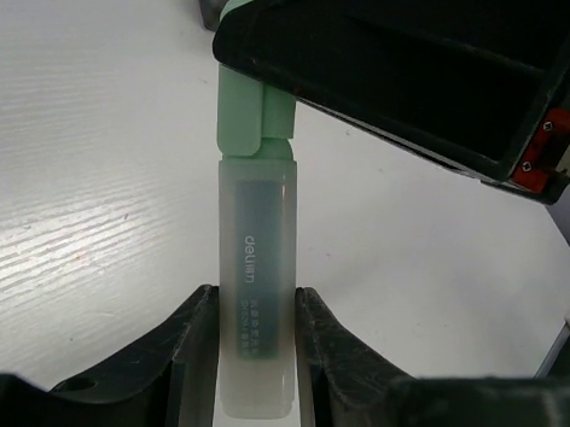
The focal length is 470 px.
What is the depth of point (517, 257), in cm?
51.3
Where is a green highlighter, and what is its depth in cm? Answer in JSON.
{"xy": [255, 123], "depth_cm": 13.3}
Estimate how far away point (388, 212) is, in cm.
40.7
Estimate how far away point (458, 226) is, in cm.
46.7
